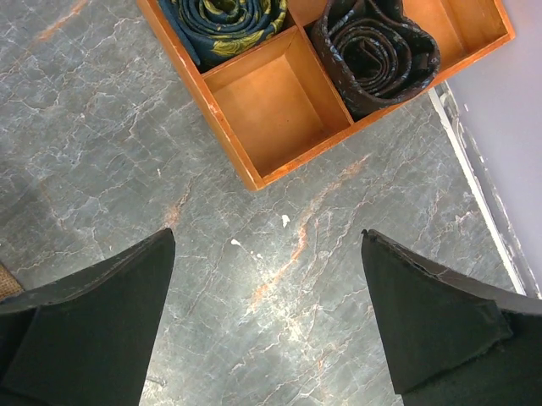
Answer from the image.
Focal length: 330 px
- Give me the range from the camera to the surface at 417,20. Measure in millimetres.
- 307 mm.
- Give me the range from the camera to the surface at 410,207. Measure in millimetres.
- 316 mm.
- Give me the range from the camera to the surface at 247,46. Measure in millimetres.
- 230 mm.
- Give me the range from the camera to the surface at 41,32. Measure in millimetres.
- 250 mm.
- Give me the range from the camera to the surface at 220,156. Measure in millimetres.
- 279 mm.
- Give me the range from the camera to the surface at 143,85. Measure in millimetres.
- 265 mm.
